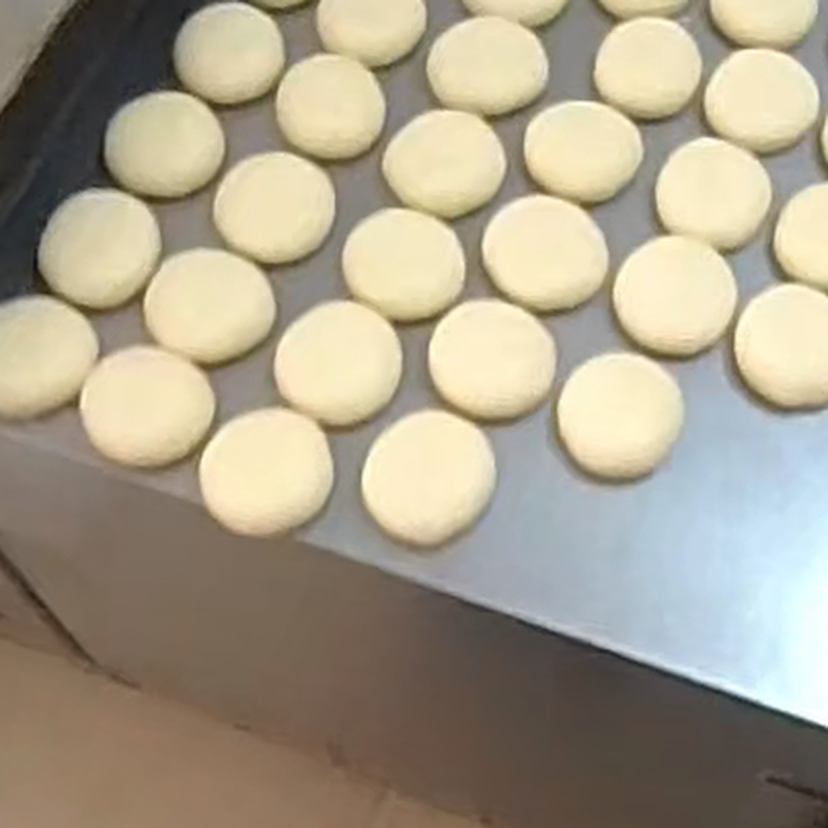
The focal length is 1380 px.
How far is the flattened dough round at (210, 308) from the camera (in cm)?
74.6
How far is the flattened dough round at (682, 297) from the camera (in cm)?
75.3
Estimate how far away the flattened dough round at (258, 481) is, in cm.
70.3
